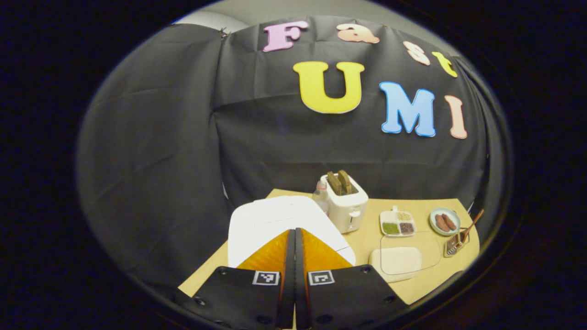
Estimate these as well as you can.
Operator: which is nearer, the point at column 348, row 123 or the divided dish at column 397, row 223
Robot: The divided dish at column 397, row 223
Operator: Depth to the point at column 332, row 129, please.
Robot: Approximately 690 millimeters
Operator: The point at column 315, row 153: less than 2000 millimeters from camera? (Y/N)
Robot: Y
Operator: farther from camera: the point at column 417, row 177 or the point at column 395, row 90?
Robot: The point at column 417, row 177
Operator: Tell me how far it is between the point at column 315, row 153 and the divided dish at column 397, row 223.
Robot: Approximately 563 millimeters
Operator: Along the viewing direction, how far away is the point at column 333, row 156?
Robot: Approximately 737 millimeters
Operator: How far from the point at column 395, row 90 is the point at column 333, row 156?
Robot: Approximately 536 millimeters
